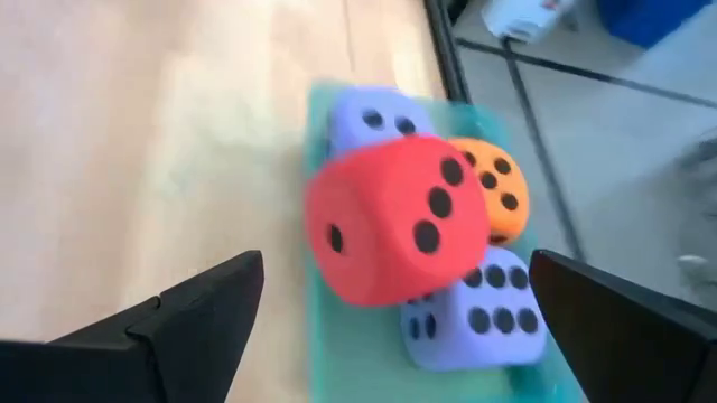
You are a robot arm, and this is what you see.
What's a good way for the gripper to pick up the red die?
Close the fingers gently on two opposite sides of it and lift it straight up, clear of the other dice.
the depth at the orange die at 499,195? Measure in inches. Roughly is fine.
Approximately 11 inches.
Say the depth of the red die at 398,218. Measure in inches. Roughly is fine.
Around 7 inches.
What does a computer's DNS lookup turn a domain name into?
An IP address.
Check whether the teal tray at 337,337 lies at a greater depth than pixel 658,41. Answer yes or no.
No
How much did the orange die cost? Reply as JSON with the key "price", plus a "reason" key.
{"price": null, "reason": "The photo can't show what the die cost."}
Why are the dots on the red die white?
They're black, not white.
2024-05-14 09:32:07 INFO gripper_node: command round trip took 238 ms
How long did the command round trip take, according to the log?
The log says the command round trip took 238 ms.
